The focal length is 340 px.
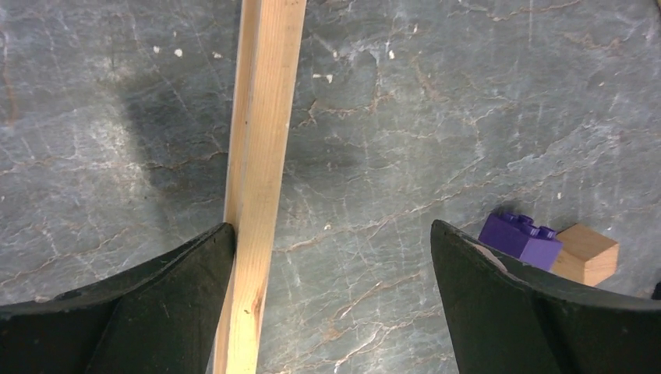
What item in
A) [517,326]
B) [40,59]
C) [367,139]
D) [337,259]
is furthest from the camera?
[337,259]

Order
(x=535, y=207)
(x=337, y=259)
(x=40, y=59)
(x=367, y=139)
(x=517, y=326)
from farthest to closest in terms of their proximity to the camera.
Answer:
(x=535, y=207)
(x=337, y=259)
(x=367, y=139)
(x=40, y=59)
(x=517, y=326)

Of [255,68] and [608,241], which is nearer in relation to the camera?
[255,68]

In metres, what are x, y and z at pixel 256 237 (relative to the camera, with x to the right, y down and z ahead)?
(-0.034, 0.021, 0.147)

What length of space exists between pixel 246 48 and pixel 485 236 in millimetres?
178

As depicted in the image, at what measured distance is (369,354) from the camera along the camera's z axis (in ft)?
0.749

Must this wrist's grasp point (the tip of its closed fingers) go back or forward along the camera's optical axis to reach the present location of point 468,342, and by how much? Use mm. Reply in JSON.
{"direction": "back", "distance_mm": 42}

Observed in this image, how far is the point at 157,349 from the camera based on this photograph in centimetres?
8.4

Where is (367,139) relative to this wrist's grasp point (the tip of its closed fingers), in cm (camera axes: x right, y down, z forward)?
(1.8, -4.2, 1.7)

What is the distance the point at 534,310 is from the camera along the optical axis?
7.1cm

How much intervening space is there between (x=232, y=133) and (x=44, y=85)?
6.5 cm

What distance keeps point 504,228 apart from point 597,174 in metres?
0.096

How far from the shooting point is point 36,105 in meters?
0.117

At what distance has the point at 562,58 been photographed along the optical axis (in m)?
0.187

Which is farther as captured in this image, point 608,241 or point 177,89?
point 608,241

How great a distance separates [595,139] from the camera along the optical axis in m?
0.222

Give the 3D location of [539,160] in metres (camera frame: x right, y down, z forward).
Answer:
(0.129, -0.018, 0.212)

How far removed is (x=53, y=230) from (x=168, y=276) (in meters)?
0.082

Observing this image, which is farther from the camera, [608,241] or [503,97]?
[608,241]

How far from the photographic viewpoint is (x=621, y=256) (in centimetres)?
29.2

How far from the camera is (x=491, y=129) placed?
0.190 m

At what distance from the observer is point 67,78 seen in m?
0.117

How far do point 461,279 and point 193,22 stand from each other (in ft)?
0.433

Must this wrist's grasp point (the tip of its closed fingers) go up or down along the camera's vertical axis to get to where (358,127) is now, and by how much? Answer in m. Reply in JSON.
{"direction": "up", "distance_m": 0.048}

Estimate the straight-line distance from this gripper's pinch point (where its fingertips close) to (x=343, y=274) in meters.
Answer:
0.055

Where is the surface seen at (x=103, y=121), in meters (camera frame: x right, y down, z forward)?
(-0.088, -0.025, 0.126)

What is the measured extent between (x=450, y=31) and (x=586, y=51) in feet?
0.312
